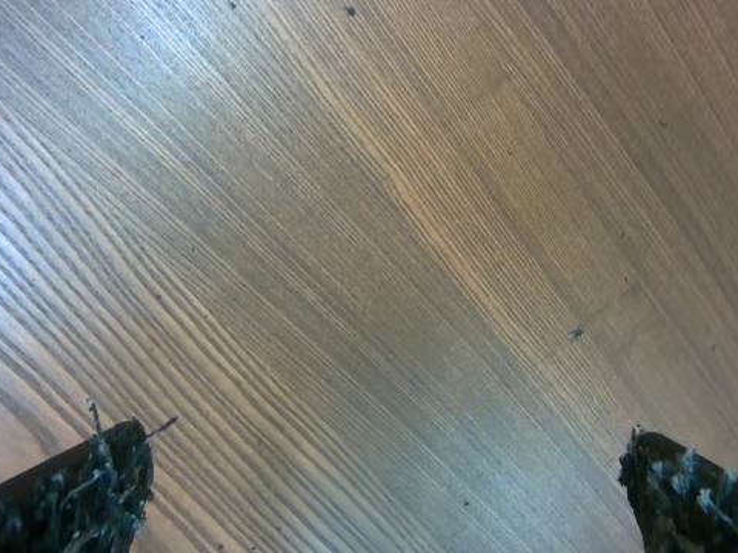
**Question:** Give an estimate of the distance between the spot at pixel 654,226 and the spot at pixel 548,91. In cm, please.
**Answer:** Approximately 12.0 cm.

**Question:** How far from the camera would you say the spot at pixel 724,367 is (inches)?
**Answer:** Estimated at 14.2 in.

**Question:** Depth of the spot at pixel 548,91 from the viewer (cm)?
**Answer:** Looks like 29.8 cm.

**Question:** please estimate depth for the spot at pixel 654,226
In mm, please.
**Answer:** The depth is 328 mm.

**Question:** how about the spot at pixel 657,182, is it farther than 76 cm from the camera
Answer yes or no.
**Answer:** No

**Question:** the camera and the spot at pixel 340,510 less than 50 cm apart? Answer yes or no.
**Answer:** Yes

